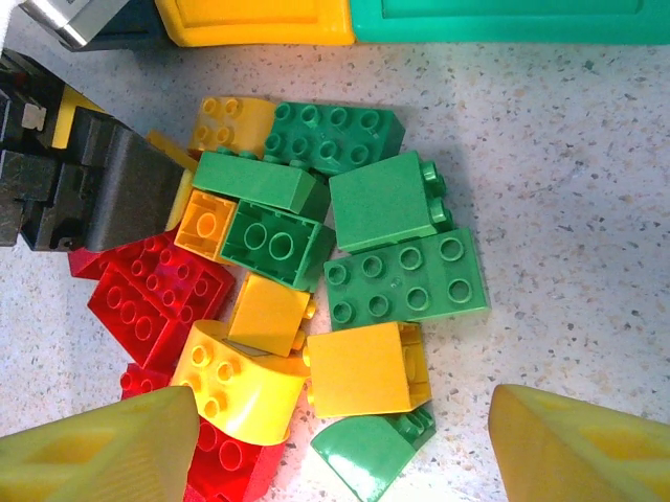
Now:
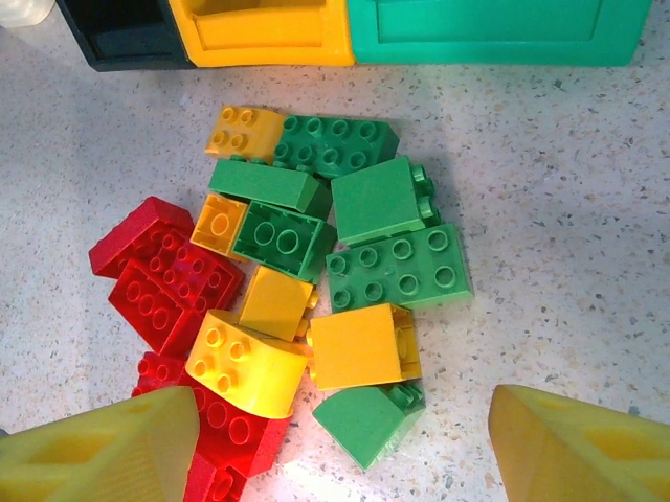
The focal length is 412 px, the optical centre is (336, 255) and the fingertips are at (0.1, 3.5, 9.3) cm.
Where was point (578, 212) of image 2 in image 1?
[611, 216]
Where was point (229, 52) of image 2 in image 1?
[214, 30]
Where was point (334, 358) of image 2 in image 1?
[334, 382]
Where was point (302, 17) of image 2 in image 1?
out of view
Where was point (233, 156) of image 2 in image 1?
[219, 149]
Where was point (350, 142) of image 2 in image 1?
[350, 134]
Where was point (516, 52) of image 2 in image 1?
[540, 29]
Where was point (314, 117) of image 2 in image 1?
[309, 104]
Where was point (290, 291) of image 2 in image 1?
[284, 301]
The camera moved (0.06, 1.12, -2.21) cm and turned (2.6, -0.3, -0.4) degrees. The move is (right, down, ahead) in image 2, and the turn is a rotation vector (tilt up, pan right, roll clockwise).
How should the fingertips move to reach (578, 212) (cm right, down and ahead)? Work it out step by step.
Match in image 1: (611, 216)
Lens distortion: small
Without the rotation = (611, 216) rotated by (-2.6, 0.3, 0.4) degrees = (613, 237)
Disparity in x = 613 - 578 = 35 px
Pixels from centre = 613 - 336 = 277 px
Depth = (focal length × move right - pixels from centre × move ahead) / disparity = (412 × 0.06 - 277 × (-2.21)) / 35 = (24.72 - (-612.17)) / 35 = 636.89 / 35 = 18.2 cm
Right of the camera = (x - centre x) × depth / focal length = (578 - 336) × 18.2 / 412 = 10.7 cm
Down from the camera = (y - centre y) × depth / focal length = (212 - 255) × 18.2 / 412 = -1.9 cm
From the fingertips = (right, down, depth) - fingertips = (10.7, -1.9, 18.2) - (0.1, 3.5, 9.3) = (10.6, -5.4, 8.9) cm
Would closing now pinch that exact spot? no
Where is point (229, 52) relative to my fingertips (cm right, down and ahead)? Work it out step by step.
Match in image 1: (214, 30)
Lens distortion: small
Without the rotation = (214, 30) rotated by (-2.6, 0.3, 0.4) degrees = (221, 53)
Disparity in x = 221 - 229 = -8 px, too small to triangulate
Depth by eye ≈ 24.7 cm
Right of the camera ≈ -6.5 cm
Down from the camera ≈ -12.3 cm
From the fingertips = (right, down, depth) - fingertips = (-6.5, -12.3, 24.7) - (0.1, 3.5, 9.3) = (-6.6, -15.8, 15.4) cm
Would closing now pinch that exact spot? no
